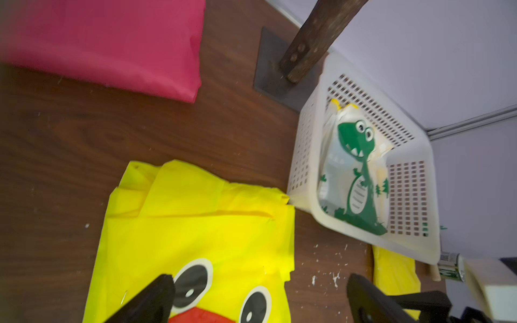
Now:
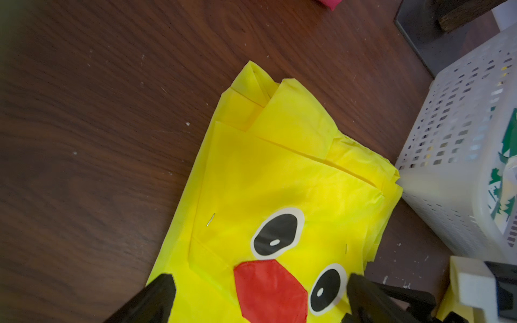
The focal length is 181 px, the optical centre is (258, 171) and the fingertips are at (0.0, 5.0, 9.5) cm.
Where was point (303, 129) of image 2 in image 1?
[188, 195]
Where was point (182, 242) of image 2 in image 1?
out of view
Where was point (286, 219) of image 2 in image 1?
[194, 269]
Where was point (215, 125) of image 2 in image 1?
[107, 221]
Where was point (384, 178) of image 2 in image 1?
[274, 204]
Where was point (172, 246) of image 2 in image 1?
out of view
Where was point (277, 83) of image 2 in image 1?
[158, 169]
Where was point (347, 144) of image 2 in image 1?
[234, 191]
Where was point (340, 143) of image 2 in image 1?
[228, 192]
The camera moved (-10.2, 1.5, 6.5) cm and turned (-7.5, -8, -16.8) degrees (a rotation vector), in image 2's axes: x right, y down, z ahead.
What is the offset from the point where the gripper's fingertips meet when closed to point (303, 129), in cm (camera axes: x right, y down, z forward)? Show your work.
Same point in image 1: (188, 195)
Lens distortion: small
Without the rotation = (188, 195) rotated by (7.5, 8, 16.8) degrees = (215, 154)
Shift in x = 215 - 303 = -88 px
Pixels from centre = 215 - 258 = -43 px
Depth = (focal length * move right - pixels from centre * move ahead) / shift = (181 * (-10.2) - (-43) * 6.5) / (-88) = (-1846.2 - (-279.5)) / (-88) = -1566.7 / (-88) = 17.8 cm
Right of the camera ~ 4.4 cm
Down from the camera ~ -3.9 cm
Offset = (right, down, depth) - fingertips = (4.4, -3.9, 17.8) - (0.0, 5.0, 9.5) = (4.4, -8.9, 8.3) cm
Is that point where the fingertips would close? no
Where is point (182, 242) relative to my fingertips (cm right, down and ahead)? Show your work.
Same point in image 1: out of view, so can't triangulate
Depth ~ 16.0 cm
Right of the camera ~ -6.7 cm
Down from the camera ~ 5.9 cm
Offset = (right, down, depth) - fingertips = (-6.7, 5.9, 16.0) - (0.0, 5.0, 9.5) = (-6.7, 0.9, 6.5) cm
Is that point where the fingertips would close? no
